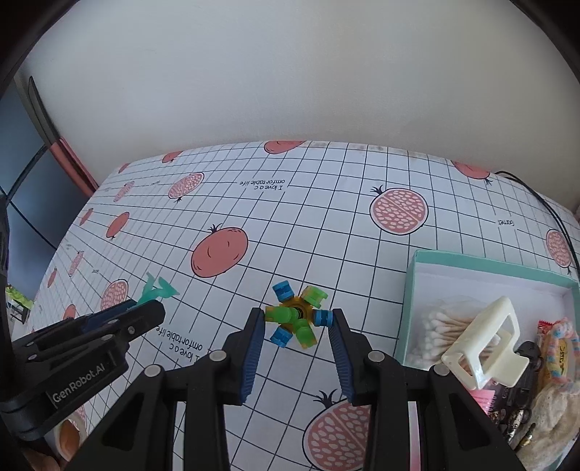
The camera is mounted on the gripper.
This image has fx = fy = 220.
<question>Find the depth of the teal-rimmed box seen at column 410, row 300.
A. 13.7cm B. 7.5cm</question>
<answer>A</answer>
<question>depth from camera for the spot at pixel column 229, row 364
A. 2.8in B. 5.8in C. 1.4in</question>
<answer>A</answer>
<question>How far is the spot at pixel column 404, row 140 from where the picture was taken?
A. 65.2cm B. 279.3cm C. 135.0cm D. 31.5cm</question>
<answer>D</answer>
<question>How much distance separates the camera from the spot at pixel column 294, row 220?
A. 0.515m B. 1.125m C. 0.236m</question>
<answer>C</answer>
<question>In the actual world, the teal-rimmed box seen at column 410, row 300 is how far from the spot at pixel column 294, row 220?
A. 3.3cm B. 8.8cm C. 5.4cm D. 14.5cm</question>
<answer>D</answer>
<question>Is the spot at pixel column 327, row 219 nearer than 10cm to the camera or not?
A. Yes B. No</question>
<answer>B</answer>
